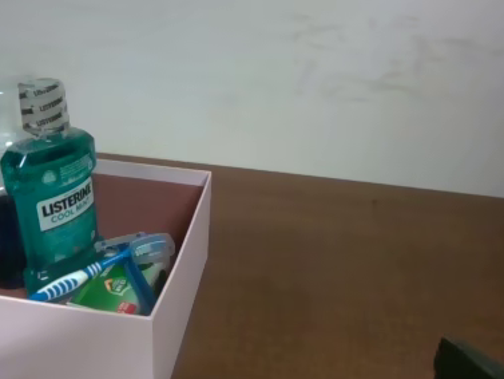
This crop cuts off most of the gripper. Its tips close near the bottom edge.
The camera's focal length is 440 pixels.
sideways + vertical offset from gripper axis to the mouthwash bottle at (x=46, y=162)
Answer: 11.5 cm left and 2.9 cm down
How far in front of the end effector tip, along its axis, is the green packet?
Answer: 20.8 cm
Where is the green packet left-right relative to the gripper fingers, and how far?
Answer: 7.9 cm left
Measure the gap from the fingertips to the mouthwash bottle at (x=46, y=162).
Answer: 25.2 cm
